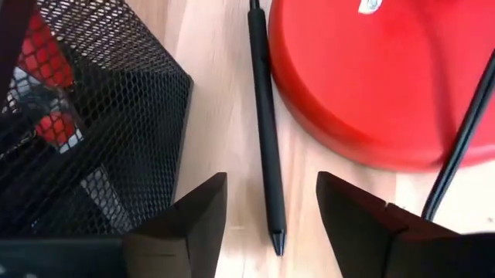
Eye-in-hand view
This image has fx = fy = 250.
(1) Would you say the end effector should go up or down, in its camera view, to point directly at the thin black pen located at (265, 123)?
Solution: Needs to go up.
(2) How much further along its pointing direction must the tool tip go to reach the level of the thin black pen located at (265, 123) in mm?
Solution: That'd be 33mm.
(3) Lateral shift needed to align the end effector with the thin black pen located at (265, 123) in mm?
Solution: Probably 4mm to the left.
